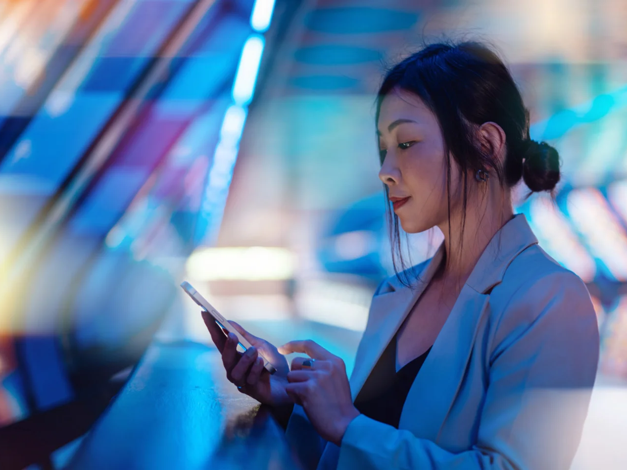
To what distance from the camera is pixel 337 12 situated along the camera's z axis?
217 inches

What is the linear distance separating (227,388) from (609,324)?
8.74 meters

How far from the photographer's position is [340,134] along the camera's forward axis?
12.8 metres

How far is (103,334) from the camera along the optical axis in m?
3.74

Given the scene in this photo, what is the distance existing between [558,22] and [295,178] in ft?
36.5

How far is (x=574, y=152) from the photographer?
13.3m

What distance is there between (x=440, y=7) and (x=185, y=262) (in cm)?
1144

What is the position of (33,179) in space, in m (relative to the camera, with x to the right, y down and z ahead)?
(-1.53, -0.30, 3.04)

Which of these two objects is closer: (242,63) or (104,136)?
(104,136)

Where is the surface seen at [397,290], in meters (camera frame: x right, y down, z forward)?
(0.20, 0.13, 1.29)

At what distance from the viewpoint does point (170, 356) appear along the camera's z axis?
2.29m

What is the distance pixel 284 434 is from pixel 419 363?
282 mm

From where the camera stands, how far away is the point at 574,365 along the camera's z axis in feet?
2.62

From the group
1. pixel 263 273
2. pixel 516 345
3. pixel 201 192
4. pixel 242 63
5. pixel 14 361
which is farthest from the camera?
pixel 263 273

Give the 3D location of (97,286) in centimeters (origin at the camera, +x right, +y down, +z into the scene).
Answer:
(-198, 47, 508)

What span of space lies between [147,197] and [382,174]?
20.7 ft

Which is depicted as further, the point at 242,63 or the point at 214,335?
the point at 242,63

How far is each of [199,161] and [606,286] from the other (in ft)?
38.5

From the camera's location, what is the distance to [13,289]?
2.98 meters

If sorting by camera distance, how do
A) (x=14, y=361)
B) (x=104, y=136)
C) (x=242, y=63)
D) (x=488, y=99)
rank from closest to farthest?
1. (x=488, y=99)
2. (x=14, y=361)
3. (x=104, y=136)
4. (x=242, y=63)

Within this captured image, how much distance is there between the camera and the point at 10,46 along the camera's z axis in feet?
7.89

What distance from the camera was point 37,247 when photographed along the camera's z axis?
337 centimetres

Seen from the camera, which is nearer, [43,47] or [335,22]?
[43,47]
